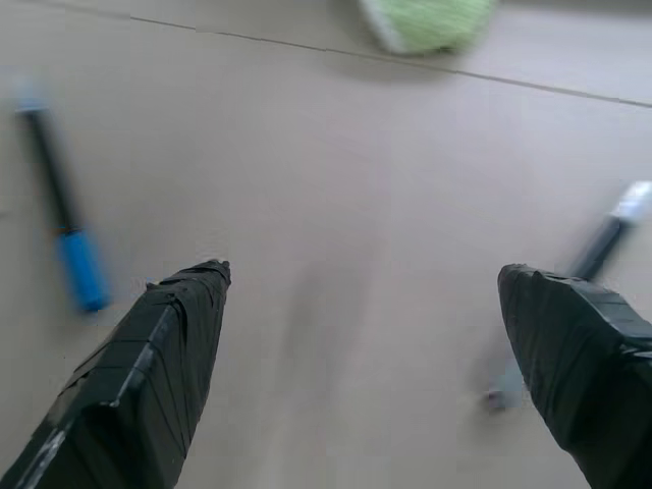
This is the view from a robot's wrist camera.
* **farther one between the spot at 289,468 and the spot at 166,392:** the spot at 289,468
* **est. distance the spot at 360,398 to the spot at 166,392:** 9 centimeters
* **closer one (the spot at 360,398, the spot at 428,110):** the spot at 360,398
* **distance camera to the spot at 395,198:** 18 centimeters
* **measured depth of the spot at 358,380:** 14 centimeters
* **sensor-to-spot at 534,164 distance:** 19 centimeters
